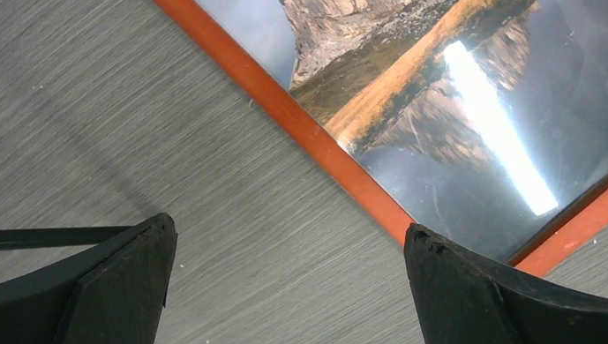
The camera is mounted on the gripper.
The estimated depth of the spot at column 282, row 80 from the camera is 12 inches.
The spot at column 116, row 129 sits 12 inches from the camera.
Measured from the camera, the spot at column 305, row 325 is 13 inches away.
Measured in 3D, the distance from the spot at column 574, row 306 to the spot at column 138, row 46 is 12 inches.
The spot at column 311, row 257 appears at a camera distance of 12 inches.
The camera is separated from the spot at column 93, row 307 by 3 inches.
The spot at column 138, row 46 appears at a camera distance of 12 inches.
